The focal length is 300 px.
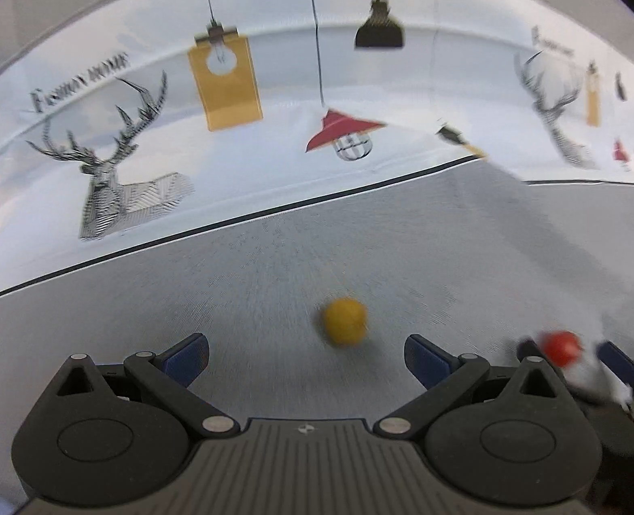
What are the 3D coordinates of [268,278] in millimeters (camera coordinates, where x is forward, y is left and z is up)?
(197, 32, -14)

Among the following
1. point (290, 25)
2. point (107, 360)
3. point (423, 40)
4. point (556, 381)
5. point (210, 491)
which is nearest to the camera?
point (210, 491)

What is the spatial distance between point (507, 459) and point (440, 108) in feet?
1.165

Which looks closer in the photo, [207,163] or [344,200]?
[344,200]

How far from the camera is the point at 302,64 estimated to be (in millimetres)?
256

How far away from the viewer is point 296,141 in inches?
10.37

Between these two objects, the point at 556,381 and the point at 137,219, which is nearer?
the point at 556,381

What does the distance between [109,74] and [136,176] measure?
0.116m

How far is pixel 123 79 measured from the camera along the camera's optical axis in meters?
0.212

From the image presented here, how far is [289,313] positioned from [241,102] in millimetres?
220

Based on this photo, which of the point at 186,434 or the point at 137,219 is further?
the point at 137,219

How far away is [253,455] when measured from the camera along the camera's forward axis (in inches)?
1.94

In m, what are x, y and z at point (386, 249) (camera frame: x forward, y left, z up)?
(0.209, -0.049, 0.006)

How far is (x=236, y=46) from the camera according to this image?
0.228m

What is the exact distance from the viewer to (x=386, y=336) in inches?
6.94

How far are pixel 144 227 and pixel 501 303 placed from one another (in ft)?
0.931

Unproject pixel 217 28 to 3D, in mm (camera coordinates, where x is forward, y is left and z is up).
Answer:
(208, 91, 214)

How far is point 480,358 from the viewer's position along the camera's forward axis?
91mm

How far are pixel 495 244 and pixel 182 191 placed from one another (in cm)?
26.3

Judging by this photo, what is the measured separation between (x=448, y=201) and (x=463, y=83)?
19.3cm

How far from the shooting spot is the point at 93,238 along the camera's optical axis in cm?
21.5

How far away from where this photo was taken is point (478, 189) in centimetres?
22.6

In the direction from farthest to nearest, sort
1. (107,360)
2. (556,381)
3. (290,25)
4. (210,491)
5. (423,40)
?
(423,40) > (290,25) > (107,360) > (556,381) > (210,491)
